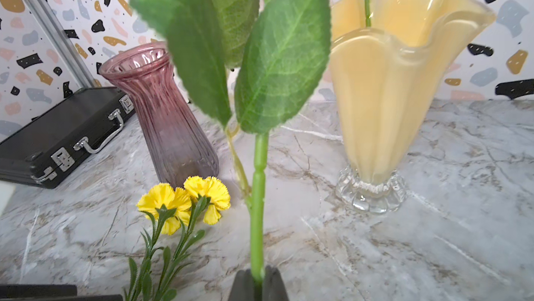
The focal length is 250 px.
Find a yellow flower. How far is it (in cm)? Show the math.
Location: (160, 195)
Opposite edges: (150, 189), (187, 224)
Span in pixels = √((187 - 150)² + (224 - 189)²) = 51 px
Actual span ≈ 7.0 cm
Distance = focal length · actual span / span in pixels = 250 · 7.0 / 51 = 34.3 cm
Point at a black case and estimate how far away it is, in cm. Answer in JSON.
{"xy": [38, 156], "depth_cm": 49.2}
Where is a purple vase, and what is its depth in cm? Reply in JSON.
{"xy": [140, 70], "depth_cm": 29.7}
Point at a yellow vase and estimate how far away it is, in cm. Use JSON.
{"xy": [390, 61], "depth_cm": 19.6}
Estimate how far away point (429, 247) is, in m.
0.291
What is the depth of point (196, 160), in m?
0.392
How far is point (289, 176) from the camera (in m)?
0.413
